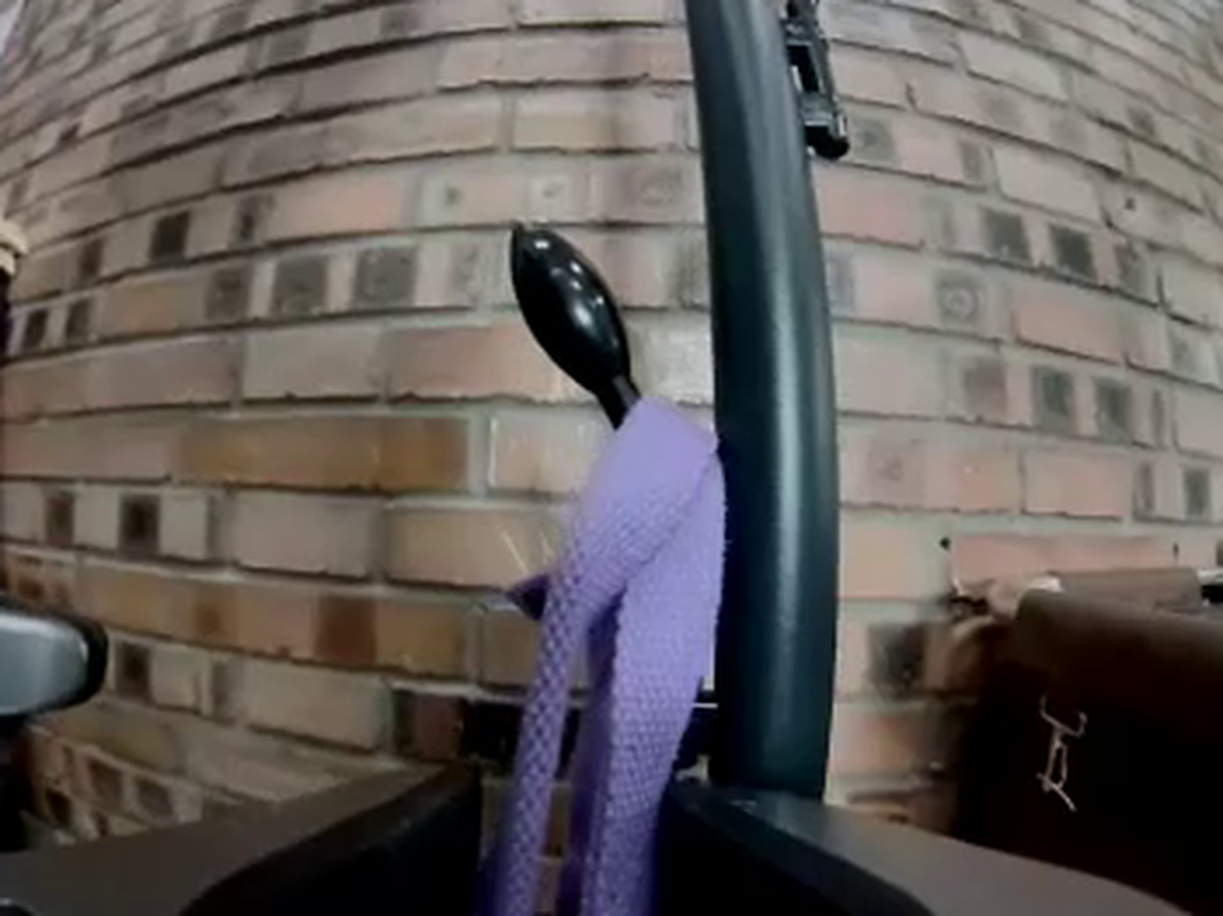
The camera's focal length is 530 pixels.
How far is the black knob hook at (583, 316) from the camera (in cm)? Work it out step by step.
Real span ≈ 1.9 cm
Edges: (537, 340), (615, 301)
Apparent span = √((615 − 537)² + (340 − 301)²) = 87 px
Distance from the camera = focal length × real span ÷ apparent span = 530 × 1.9 ÷ 87 = 11.6 cm
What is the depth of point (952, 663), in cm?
31.5
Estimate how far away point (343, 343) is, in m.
0.343
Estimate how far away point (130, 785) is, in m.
0.357
